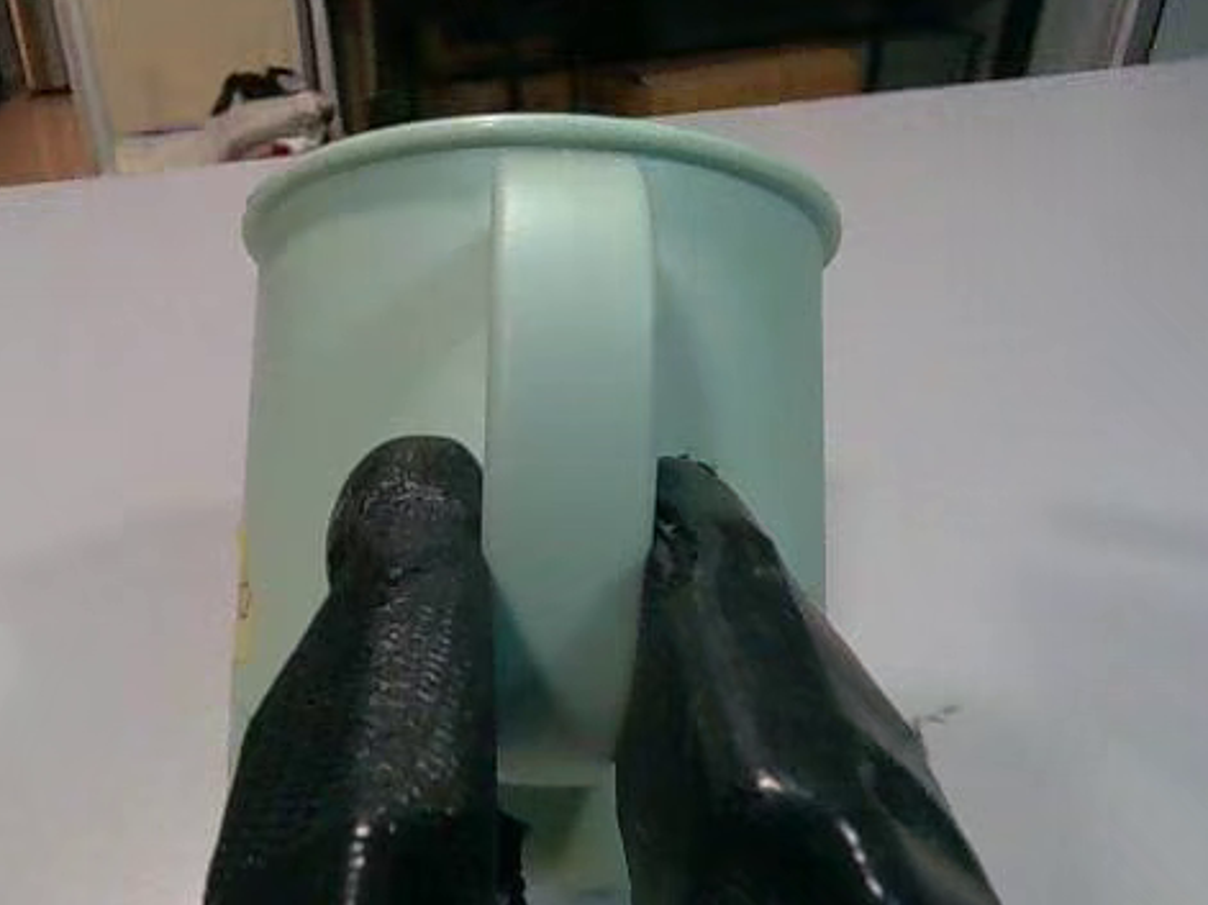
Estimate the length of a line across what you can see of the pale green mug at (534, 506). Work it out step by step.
Actual size ≈ 6.1 cm
Opposite edges: (527, 782), (544, 116)
Size in pixels = sqrt((544 - 527)^2 + (782 - 116)^2) = 666 px
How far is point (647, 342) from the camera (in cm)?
8.2
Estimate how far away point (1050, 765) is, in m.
0.190
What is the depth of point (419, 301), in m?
0.104
